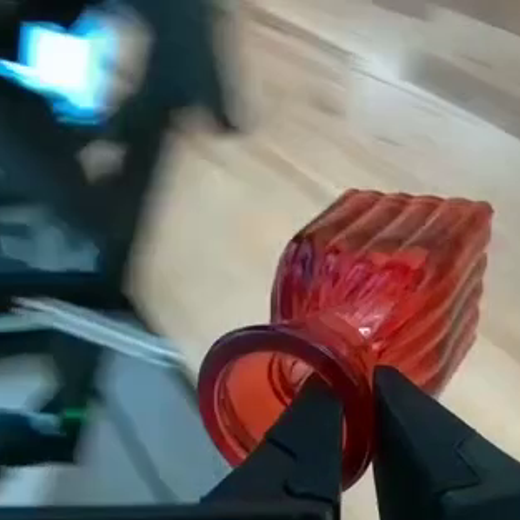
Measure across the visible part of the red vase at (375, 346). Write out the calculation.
Physical span ≈ 4.9 cm
Endpoints: (277, 273), (435, 391)
Span in the image = √((435 − 277)² + (391 − 273)²) = 197 px
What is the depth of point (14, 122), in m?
0.134
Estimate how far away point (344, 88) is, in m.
0.364
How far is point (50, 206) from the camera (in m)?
0.122
